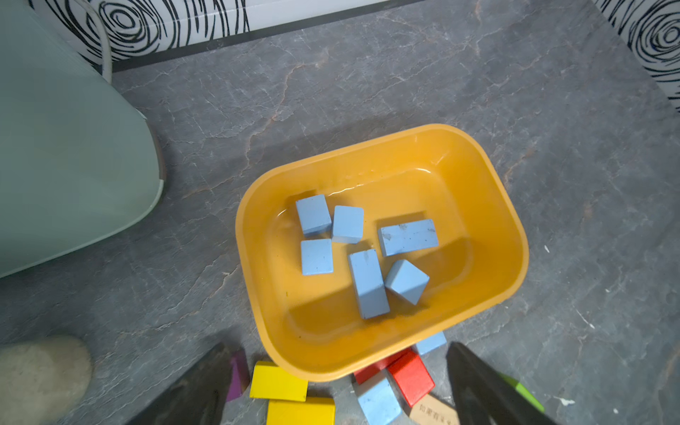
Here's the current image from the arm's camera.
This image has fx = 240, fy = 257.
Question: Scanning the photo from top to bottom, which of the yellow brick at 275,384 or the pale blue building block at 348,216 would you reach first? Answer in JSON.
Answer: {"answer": "the pale blue building block"}

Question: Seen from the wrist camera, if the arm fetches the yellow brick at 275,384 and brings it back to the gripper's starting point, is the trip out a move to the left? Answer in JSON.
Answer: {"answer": "yes"}

